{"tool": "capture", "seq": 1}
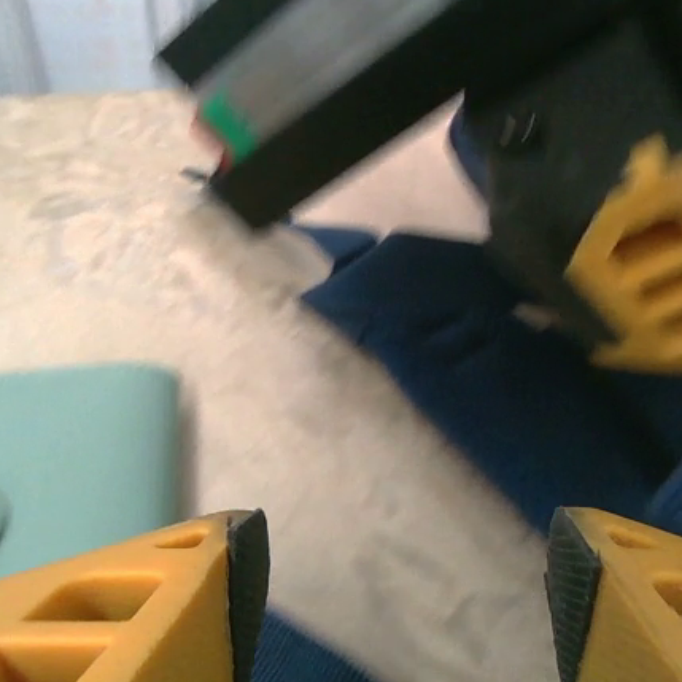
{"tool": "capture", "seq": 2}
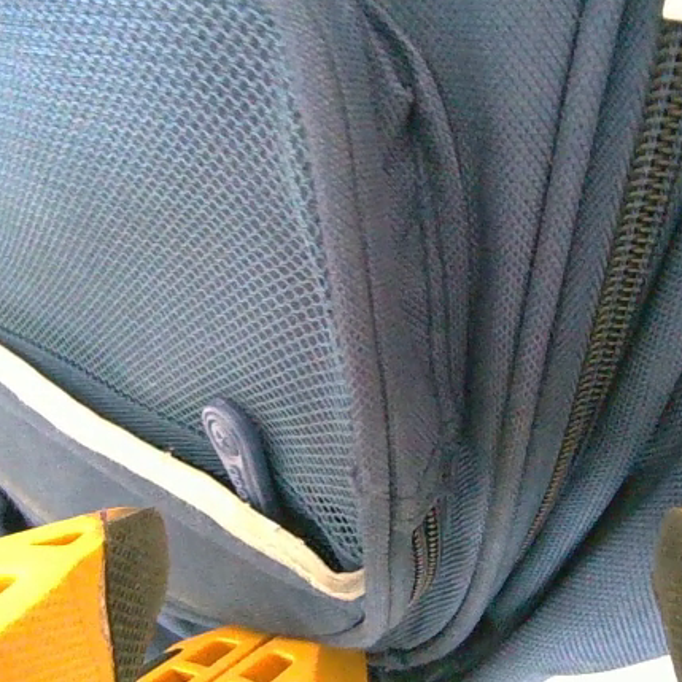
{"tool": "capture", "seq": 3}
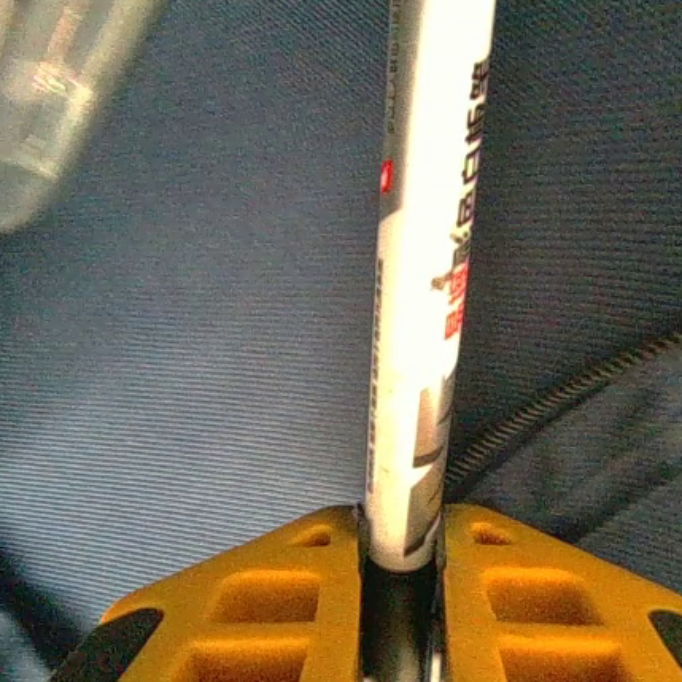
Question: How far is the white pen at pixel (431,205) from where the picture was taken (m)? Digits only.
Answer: 0.062

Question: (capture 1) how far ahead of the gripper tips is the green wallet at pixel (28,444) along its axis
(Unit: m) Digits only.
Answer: 0.057

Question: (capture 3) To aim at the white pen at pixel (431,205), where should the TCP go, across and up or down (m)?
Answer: 0.002 right, 0.054 up

